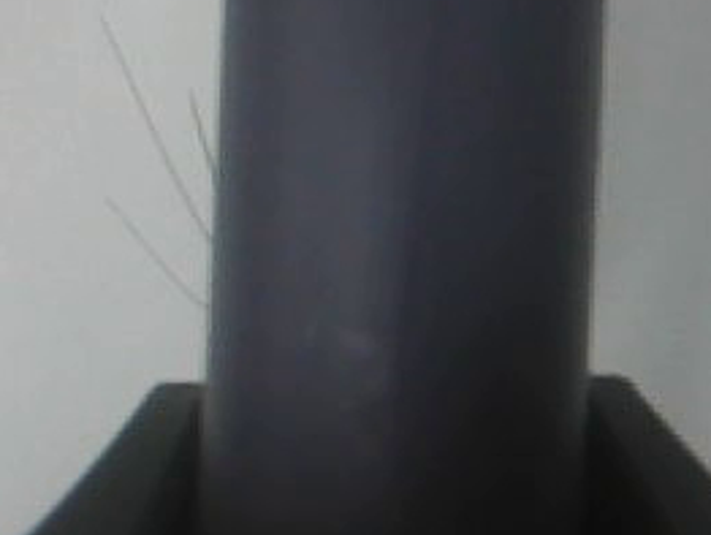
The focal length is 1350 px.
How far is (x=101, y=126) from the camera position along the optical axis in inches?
11.20

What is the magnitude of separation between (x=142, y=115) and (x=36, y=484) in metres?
0.083

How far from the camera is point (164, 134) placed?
0.936ft

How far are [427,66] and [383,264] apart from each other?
1.4 cm

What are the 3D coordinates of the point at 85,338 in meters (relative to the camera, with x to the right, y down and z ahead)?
(-0.057, 0.015, 0.293)

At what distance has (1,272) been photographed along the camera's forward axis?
0.289 metres

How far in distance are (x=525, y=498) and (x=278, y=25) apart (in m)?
0.037

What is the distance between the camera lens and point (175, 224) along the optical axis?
28.9 cm

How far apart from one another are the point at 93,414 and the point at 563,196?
21.6cm

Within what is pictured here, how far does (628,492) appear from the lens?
0.325 ft

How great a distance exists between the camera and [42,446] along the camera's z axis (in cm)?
29.7

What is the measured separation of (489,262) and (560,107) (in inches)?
0.47

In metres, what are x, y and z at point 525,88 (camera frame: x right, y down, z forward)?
(0.012, -0.012, 0.092)

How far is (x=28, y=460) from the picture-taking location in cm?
29.8

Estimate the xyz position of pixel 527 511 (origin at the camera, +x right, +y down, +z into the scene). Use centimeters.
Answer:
(1.2, 1.7, 9.8)

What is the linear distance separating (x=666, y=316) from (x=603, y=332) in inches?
0.56

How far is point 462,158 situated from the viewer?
0.092 metres

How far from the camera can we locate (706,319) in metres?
0.300
